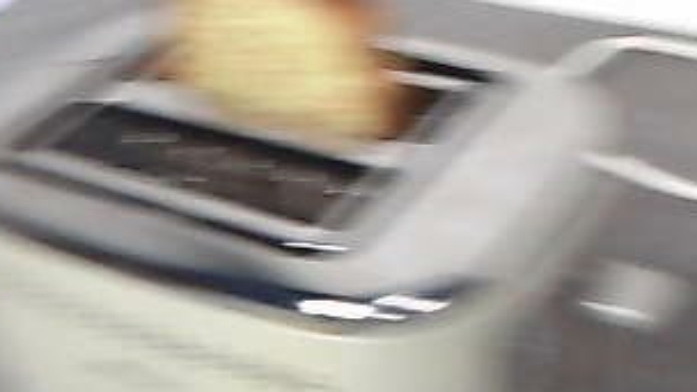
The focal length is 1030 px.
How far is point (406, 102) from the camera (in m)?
0.397
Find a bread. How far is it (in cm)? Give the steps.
Location: (271, 40)
Endpoints: (170, 19), (388, 74)
Apparent size = √((388 - 170)² + (74 - 19)²) = 225 px
Real size ≈ 9.0 cm
Distance = focal length · real size / apparent size = 1030 · 9.0 / 225 = 41.2 cm
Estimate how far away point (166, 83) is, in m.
0.425
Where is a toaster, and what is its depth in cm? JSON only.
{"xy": [235, 322], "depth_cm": 31.9}
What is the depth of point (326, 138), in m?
0.382
